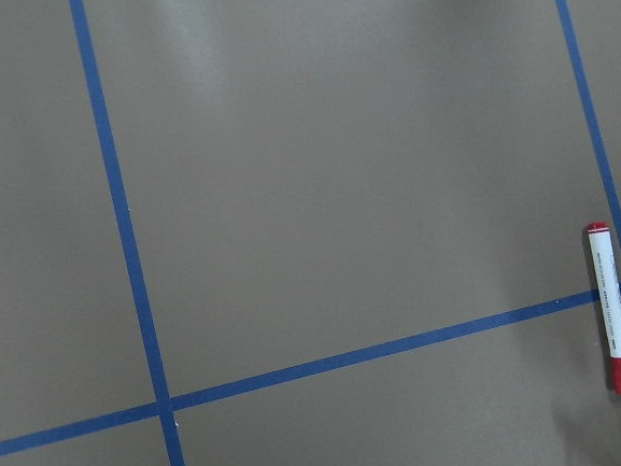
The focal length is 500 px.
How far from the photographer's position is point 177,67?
390 mm

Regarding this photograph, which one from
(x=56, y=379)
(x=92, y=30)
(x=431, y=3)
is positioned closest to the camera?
(x=56, y=379)

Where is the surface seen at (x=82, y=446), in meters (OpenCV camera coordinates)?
(-0.166, 0.155, 0.359)

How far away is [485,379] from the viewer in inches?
15.84

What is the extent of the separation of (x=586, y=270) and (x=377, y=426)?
220 millimetres

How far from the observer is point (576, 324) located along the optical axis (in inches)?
16.41

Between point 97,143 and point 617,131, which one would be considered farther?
point 617,131

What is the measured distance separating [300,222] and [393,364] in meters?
0.134

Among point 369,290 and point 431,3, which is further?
point 431,3

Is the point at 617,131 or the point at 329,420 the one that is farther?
the point at 617,131

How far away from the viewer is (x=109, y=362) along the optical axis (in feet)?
1.202

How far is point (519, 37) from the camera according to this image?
430 millimetres

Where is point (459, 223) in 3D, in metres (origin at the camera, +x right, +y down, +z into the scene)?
(0.122, -0.008, 0.410)

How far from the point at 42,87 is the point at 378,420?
0.360m

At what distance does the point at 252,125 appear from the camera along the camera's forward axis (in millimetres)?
394

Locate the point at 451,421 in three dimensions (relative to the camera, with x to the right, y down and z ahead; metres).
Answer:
(0.113, 0.151, 0.396)

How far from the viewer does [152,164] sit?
38.2 centimetres

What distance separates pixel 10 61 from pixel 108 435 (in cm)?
28.6

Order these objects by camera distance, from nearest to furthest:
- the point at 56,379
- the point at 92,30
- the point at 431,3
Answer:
the point at 56,379, the point at 92,30, the point at 431,3

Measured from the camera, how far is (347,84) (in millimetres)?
407

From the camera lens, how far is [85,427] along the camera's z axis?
36.1 cm

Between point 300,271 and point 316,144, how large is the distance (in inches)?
4.01

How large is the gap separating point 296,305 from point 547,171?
24.1 centimetres
